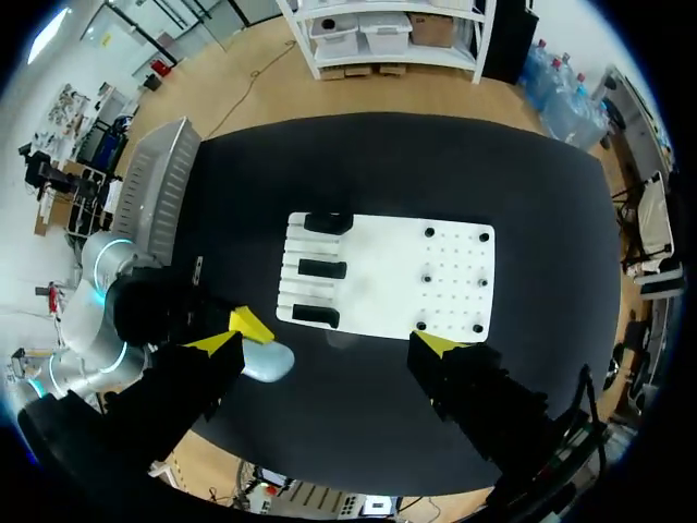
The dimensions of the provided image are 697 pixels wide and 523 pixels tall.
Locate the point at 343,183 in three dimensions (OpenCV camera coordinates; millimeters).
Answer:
(13, -104, 328)

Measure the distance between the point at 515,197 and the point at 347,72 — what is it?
4.997ft

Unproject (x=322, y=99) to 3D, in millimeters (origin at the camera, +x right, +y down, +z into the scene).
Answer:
(-76, -1019, 1274)

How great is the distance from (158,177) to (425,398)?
2.479 ft

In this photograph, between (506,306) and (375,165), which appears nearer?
(506,306)

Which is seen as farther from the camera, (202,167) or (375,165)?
(202,167)

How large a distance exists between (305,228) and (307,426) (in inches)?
12.07

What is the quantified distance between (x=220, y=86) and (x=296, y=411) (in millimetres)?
2516

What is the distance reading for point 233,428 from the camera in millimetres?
314

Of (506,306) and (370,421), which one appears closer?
(506,306)

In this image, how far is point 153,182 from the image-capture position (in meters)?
0.466

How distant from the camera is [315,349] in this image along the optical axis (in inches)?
11.97

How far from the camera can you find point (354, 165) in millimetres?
328

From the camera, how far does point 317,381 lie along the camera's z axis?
11.67 inches

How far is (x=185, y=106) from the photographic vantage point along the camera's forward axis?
169.9 cm

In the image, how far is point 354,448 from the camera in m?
0.265

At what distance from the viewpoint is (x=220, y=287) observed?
354mm
